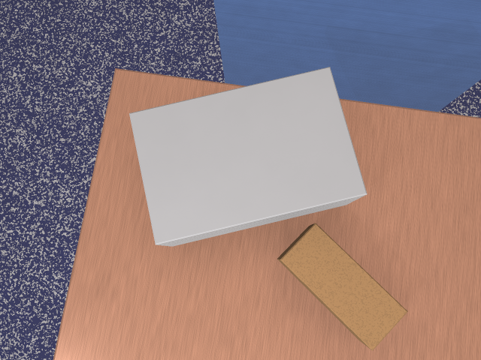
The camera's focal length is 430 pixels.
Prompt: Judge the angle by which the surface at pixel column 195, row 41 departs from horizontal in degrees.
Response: 0 degrees

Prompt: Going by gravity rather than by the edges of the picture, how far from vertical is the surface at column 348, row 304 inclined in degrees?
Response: 90 degrees

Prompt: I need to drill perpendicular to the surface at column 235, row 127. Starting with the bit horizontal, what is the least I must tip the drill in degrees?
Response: 90 degrees

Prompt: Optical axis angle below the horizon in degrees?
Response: 80 degrees

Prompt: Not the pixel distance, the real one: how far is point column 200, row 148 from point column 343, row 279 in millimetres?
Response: 133 mm

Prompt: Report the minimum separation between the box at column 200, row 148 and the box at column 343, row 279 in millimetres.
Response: 9 mm

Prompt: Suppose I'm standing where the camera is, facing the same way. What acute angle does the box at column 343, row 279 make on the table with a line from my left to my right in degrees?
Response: 45 degrees

